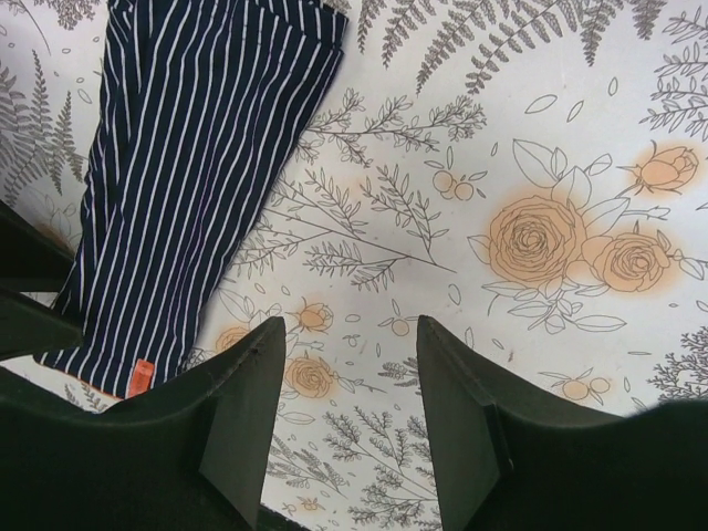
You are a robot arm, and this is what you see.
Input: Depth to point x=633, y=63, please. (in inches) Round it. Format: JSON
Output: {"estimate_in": 6}
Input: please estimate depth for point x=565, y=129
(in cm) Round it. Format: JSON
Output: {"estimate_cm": 18}
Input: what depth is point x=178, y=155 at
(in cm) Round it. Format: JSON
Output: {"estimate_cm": 22}
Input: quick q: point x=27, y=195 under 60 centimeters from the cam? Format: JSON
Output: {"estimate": true}
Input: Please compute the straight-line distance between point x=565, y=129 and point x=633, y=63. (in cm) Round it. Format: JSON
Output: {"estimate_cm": 3}
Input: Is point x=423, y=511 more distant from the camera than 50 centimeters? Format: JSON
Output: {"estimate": false}
